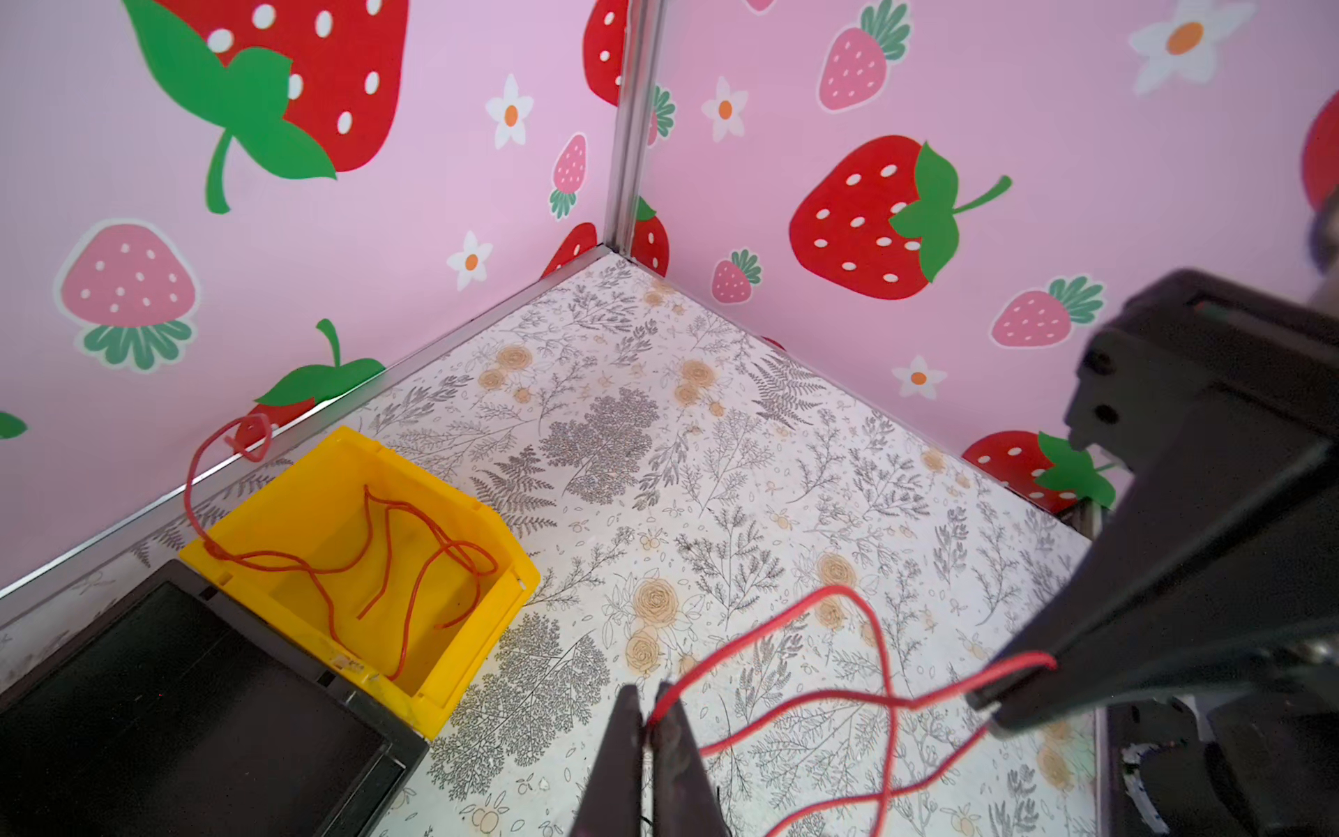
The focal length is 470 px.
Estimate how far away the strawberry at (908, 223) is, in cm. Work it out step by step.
True span ≈ 16.0 cm
Edge pixels: (838, 165), (950, 258)
Span in the image = sqrt((950 - 838)^2 + (258 - 165)^2) = 146 px
Distance = focal length * true span / span in the image = 470 * 16.0 / 146 = 51.5 cm
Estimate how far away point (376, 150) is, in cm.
39.6
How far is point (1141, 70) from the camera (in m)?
0.376
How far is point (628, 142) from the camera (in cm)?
64.5
